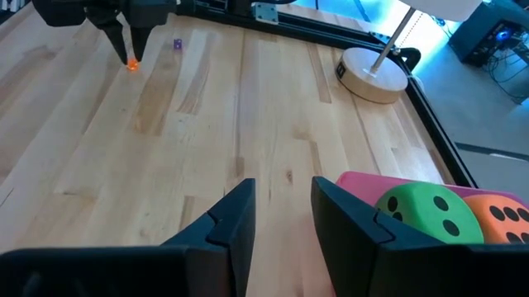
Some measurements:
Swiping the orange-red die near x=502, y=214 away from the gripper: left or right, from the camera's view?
Right
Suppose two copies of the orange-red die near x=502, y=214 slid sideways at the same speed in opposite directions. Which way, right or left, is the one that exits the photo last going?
Left
